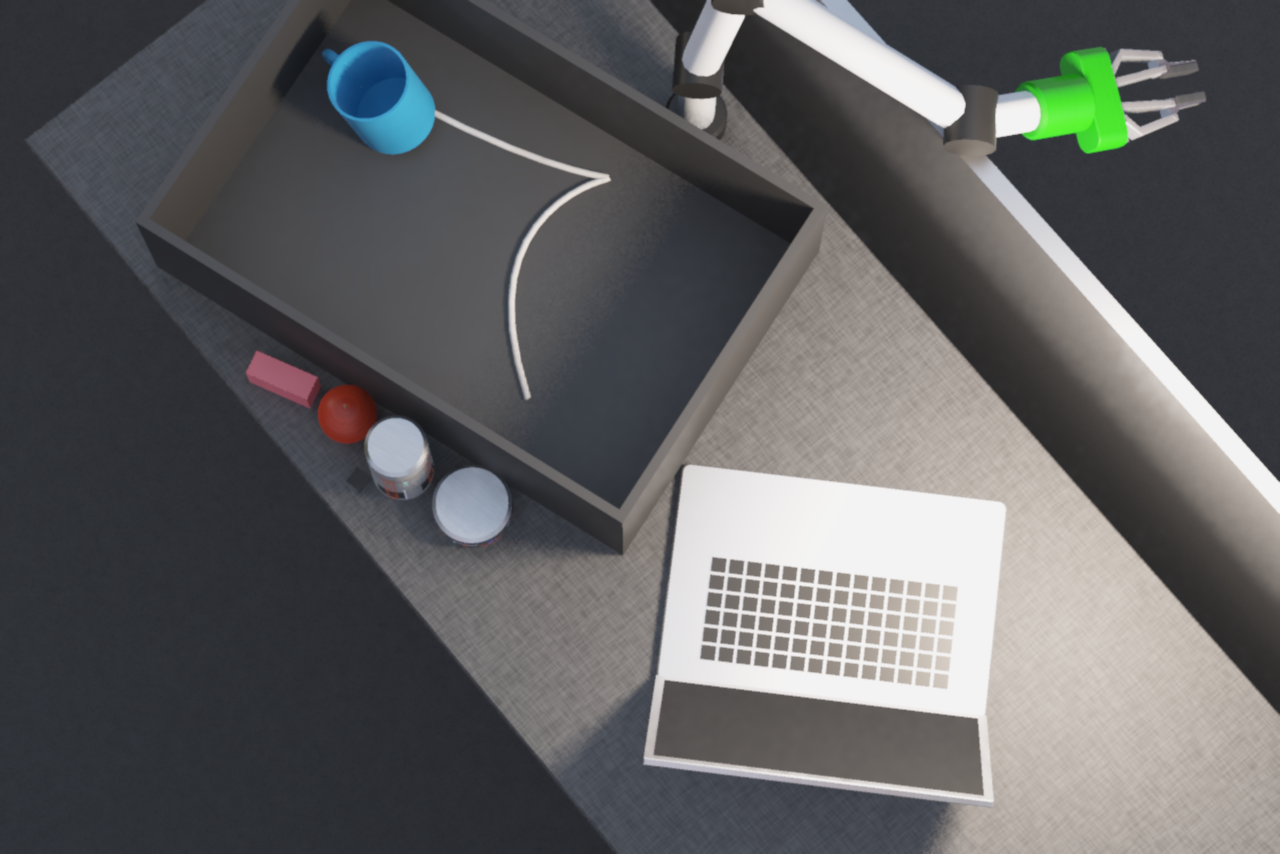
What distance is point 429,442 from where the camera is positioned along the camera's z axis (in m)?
3.698

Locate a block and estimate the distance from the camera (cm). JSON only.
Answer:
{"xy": [283, 379], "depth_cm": 367.2}

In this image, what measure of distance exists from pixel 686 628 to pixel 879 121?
22.48 inches

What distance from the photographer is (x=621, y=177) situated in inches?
148.19

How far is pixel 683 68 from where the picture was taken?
3.574 m

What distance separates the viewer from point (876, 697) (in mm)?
3624

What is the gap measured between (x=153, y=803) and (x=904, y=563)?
48.39 inches

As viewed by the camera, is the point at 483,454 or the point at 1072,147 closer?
the point at 483,454

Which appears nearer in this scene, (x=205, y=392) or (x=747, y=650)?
(x=747, y=650)

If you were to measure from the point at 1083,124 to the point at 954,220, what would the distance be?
0.206m

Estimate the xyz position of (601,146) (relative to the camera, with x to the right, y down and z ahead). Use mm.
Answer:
(-42, -308, 3772)

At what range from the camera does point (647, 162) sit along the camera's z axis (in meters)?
3.768

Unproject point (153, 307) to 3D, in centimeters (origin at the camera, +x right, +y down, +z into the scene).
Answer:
(-64.6, -15.9, 456.7)

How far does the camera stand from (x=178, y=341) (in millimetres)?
4556

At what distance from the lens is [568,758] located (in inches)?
142.52

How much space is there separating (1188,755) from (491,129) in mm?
1012

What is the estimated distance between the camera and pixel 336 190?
3.760 metres
